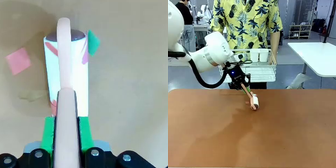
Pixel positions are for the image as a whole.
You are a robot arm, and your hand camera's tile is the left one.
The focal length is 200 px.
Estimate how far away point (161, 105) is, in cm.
37.6
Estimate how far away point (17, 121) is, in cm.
23.8
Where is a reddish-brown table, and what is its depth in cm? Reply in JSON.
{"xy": [153, 51], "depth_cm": 31.1}
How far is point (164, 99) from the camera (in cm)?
37.5
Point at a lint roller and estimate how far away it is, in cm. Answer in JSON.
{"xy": [66, 70], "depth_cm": 16.0}
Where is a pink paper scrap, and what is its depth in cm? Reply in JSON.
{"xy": [18, 60], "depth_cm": 21.4}
